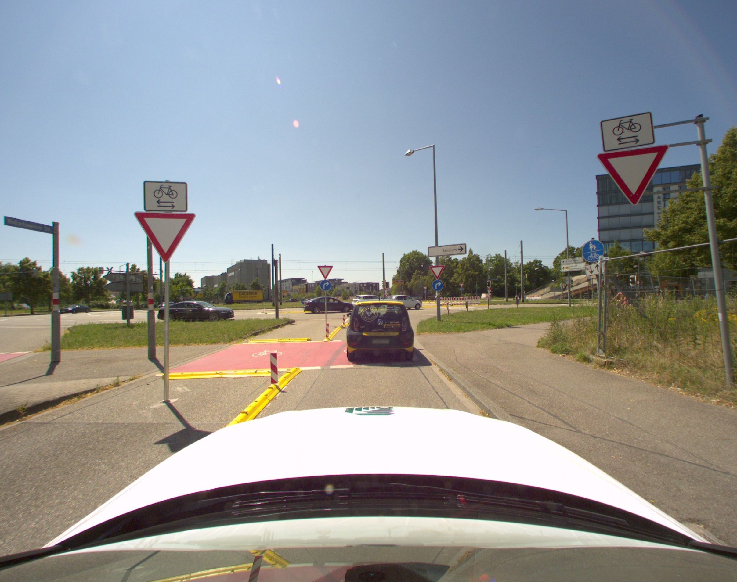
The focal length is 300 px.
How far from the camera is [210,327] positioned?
14.4 metres

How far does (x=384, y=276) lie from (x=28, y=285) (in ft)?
199

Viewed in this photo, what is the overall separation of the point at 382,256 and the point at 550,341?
45.7 m

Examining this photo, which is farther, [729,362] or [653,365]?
[653,365]

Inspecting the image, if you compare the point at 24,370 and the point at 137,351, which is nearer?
the point at 24,370

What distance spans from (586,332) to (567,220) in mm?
29055

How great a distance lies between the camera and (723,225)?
22908 millimetres

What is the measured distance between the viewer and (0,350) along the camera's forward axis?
9810mm

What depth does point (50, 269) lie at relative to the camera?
198ft

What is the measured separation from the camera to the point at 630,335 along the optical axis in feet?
20.0

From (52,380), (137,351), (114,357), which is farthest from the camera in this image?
(137,351)

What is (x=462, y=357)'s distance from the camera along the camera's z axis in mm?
6949

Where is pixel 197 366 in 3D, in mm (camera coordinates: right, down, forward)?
(-3796, 1671, 6521)

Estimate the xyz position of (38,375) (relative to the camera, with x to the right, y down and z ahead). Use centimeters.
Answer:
(-694, 175, 612)

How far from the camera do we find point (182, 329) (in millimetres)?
13376

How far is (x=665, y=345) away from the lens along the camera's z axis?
16.2 feet

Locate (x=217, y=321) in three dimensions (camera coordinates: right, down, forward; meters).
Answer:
(-9.26, 1.83, 17.96)

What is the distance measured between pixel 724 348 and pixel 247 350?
31.5 feet

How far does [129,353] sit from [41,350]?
13.4 ft

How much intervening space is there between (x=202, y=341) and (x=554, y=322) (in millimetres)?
10746

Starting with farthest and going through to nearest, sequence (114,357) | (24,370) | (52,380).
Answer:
(114,357) → (24,370) → (52,380)

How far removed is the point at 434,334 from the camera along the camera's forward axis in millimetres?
11759

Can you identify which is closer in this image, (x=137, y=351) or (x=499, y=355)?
(x=499, y=355)
